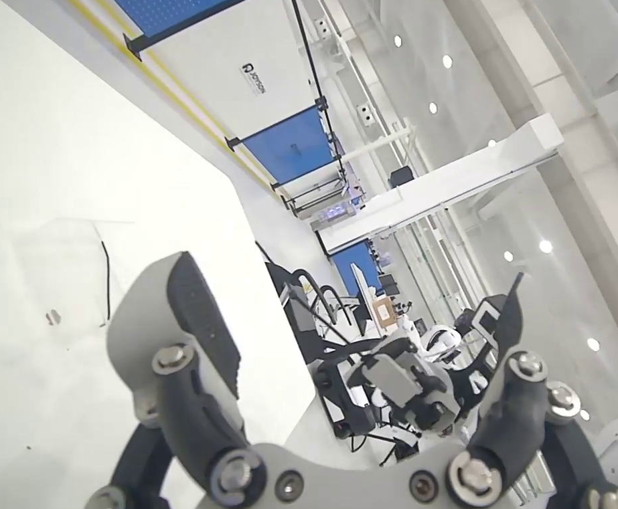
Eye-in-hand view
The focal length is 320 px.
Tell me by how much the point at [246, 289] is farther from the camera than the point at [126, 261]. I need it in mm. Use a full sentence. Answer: The point at [246, 289] sits deeper in the scene than the point at [126, 261], by 273 millimetres.
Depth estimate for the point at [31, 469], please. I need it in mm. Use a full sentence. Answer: Relative to the camera, the point at [31, 469] sits at a depth of 220 millimetres.
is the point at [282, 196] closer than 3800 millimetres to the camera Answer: nope
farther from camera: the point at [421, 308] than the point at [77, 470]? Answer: yep
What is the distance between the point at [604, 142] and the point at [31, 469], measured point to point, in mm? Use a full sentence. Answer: The distance of the point at [604, 142] from the point at [31, 469] is about 6950 millimetres.
